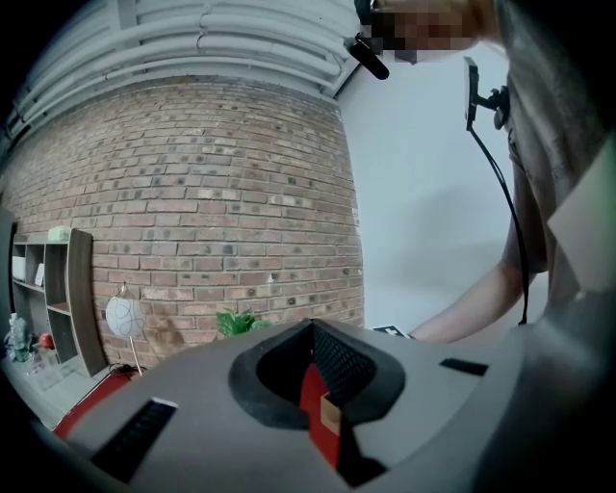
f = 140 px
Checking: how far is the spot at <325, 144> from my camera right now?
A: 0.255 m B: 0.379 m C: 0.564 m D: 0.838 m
D
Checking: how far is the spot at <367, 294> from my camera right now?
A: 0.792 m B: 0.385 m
A
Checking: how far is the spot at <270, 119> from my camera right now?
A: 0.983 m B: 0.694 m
B
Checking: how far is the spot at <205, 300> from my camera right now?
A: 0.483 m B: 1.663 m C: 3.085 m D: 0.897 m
A
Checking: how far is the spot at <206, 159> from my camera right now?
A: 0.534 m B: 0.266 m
A
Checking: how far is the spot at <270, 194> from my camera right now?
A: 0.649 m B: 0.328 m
A
